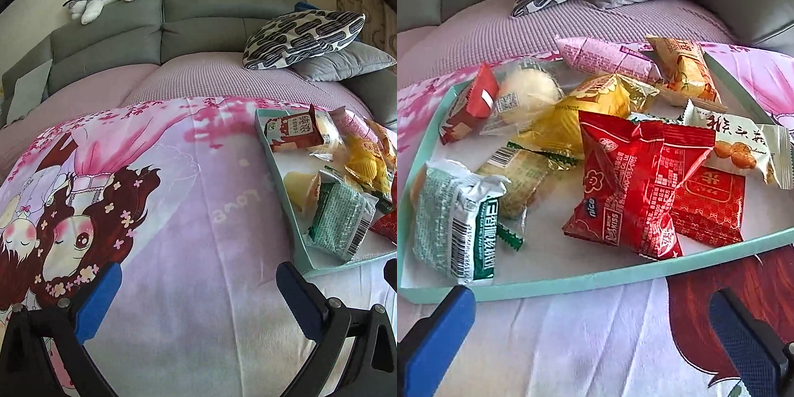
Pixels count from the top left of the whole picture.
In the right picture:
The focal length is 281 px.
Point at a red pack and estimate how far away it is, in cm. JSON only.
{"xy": [630, 185], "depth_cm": 12.4}
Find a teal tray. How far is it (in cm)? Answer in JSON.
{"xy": [630, 280], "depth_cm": 14.5}
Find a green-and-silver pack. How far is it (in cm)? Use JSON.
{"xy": [454, 221], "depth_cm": 13.8}
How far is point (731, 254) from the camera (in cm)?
14.1
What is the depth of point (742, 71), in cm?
28.9
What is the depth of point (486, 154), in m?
0.228
